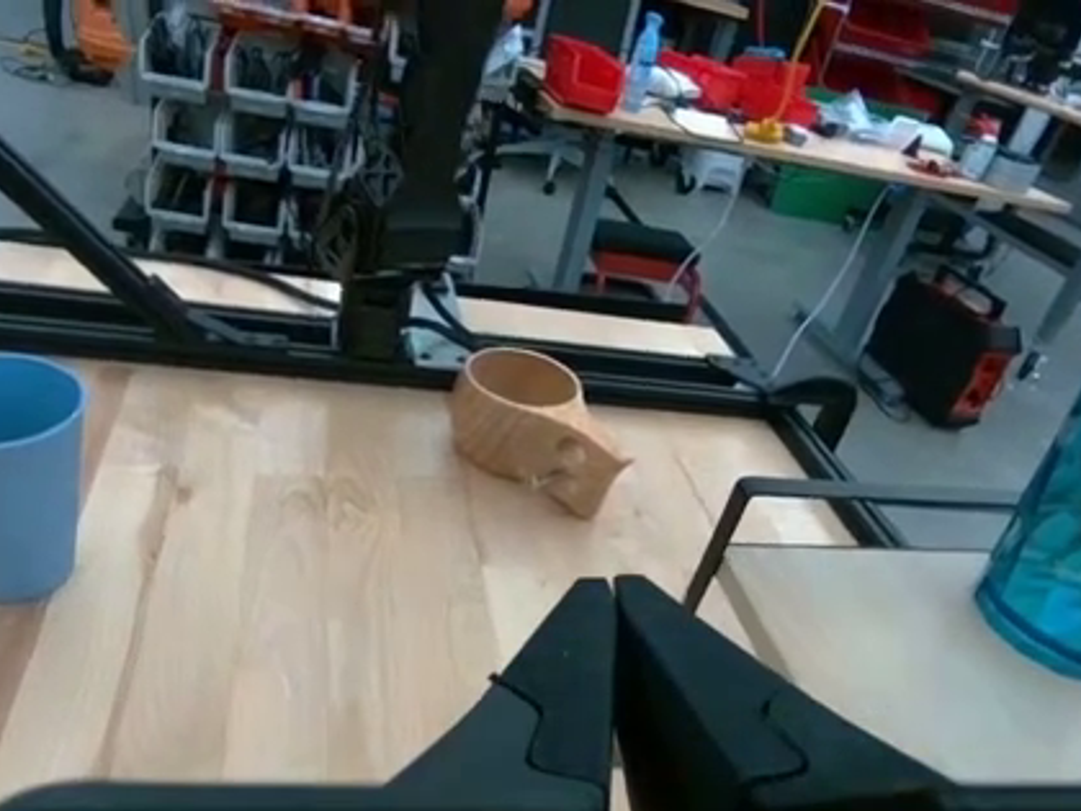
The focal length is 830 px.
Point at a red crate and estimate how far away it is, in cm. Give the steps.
Position in the image: (582, 68)
Edge pixels: (546, 66), (621, 85)
Apparent span = √((621 − 546)² + (85 − 66)²) = 77 px
Real span ≈ 20.7 cm
Depth = focal length × real span / apparent span = 830 × 20.7 / 77 = 223.1 cm
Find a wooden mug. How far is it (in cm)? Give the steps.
Position in the image: (531, 436)
Edge pixels: (456, 383), (626, 468)
Apparent span = √((626 − 456)² + (468 − 383)²) = 190 px
Real span ≈ 13.5 cm
Depth = focal length × real span / apparent span = 830 × 13.5 / 190 = 59.0 cm
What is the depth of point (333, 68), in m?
2.021
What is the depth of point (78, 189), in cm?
285.4
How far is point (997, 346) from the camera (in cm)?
271.5
